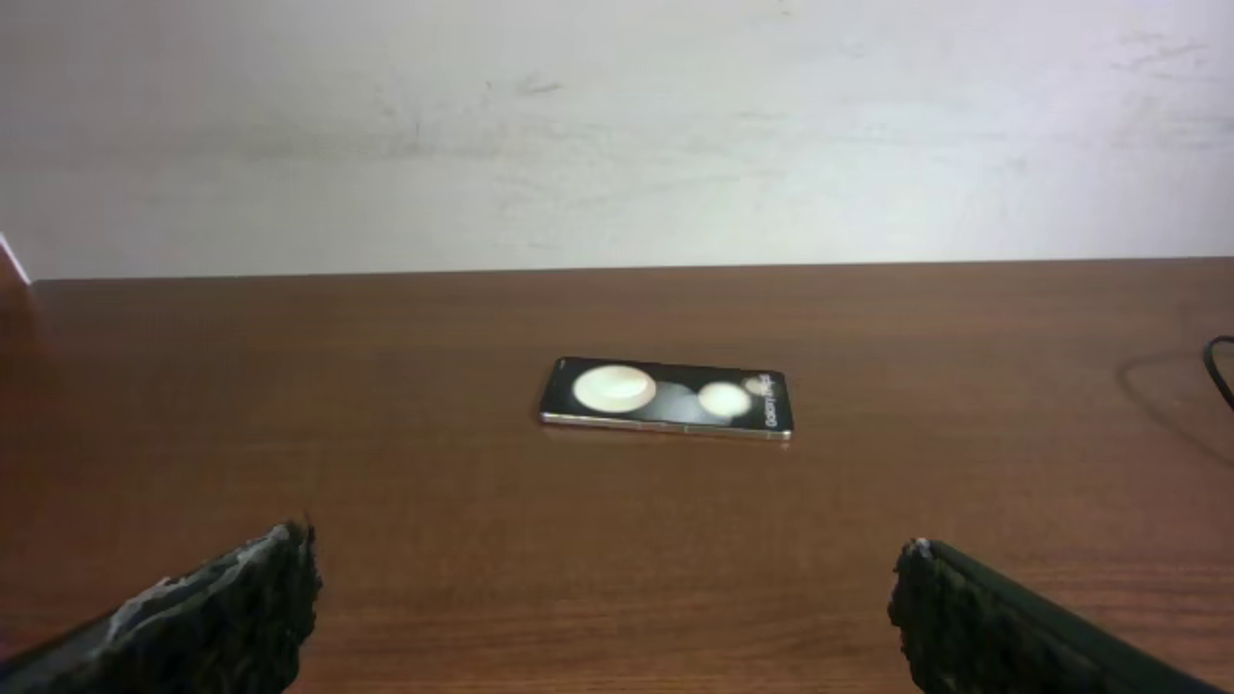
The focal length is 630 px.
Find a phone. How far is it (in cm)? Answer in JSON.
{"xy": [614, 394], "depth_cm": 43.9}
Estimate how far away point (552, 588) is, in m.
0.303
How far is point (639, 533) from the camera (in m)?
0.334
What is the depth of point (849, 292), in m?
0.586
